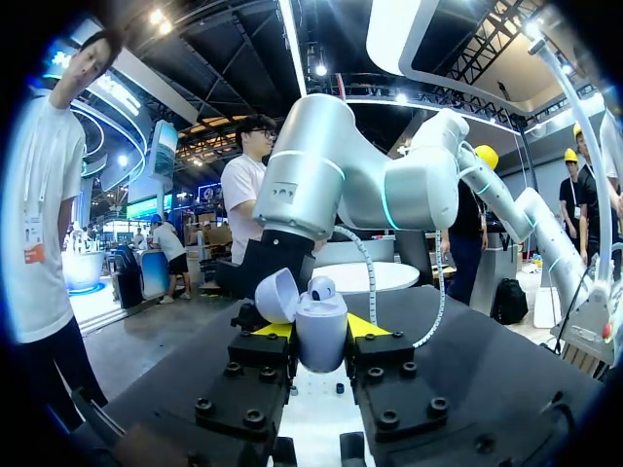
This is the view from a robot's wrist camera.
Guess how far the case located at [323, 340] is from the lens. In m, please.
Roughly 0.091 m.

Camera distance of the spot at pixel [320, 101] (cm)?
Roughly 21.8 cm.

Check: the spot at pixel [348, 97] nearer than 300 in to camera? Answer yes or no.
Yes.

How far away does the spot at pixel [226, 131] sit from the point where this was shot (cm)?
Roughly 487.8 cm.

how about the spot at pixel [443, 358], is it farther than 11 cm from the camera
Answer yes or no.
Yes.

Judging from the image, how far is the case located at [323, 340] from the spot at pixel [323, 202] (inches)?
Roughly 5.7 in.

